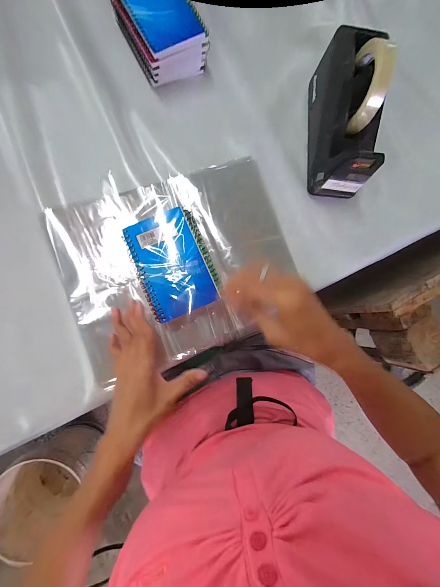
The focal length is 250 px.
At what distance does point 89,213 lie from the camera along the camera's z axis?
358mm

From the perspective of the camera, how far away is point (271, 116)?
0.412 meters

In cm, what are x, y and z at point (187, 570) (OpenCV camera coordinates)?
(-2.2, 18.9, 16.9)

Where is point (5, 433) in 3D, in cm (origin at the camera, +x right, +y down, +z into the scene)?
(-28.2, 18.4, 32.4)

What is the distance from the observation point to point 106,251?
36.1 cm

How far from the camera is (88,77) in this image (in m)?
0.382

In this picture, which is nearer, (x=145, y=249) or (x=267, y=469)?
(x=267, y=469)

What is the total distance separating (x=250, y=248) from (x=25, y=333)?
1.094 ft

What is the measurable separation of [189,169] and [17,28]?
33.9 centimetres

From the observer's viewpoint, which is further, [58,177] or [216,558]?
[58,177]

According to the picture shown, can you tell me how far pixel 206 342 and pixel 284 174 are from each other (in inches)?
11.70

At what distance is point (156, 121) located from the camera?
1.259ft

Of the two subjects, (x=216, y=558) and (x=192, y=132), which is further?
(x=192, y=132)

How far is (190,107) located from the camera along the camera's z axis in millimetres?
401

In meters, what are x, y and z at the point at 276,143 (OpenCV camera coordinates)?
(0.092, -0.246, 0.406)

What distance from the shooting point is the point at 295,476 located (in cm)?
20.6

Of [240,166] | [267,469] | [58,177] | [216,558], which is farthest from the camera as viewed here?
[240,166]

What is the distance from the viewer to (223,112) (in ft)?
1.334

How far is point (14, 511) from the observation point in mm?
839

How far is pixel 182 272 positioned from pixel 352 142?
0.287 meters

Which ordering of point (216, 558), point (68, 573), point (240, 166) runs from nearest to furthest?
point (216, 558) < point (68, 573) < point (240, 166)

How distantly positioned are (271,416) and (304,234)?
0.940 ft

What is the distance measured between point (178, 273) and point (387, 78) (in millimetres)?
348
